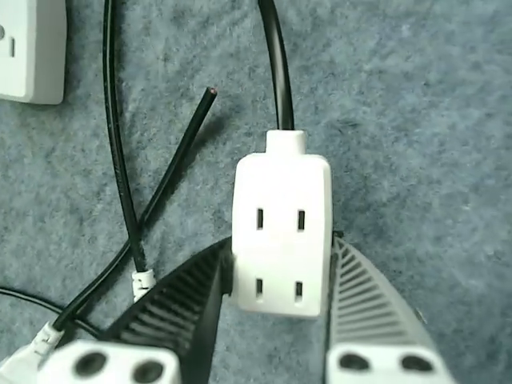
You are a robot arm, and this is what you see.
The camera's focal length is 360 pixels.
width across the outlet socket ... 30 mm
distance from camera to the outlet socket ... 106 mm
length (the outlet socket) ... 55 mm
